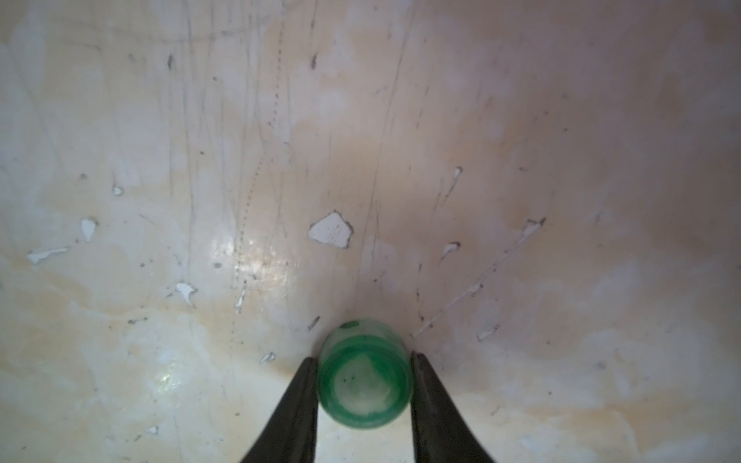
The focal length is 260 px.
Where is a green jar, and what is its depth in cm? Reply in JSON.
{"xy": [364, 377], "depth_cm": 8.4}
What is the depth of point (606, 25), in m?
0.07
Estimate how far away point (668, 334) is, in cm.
9.4
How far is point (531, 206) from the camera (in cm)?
8.4
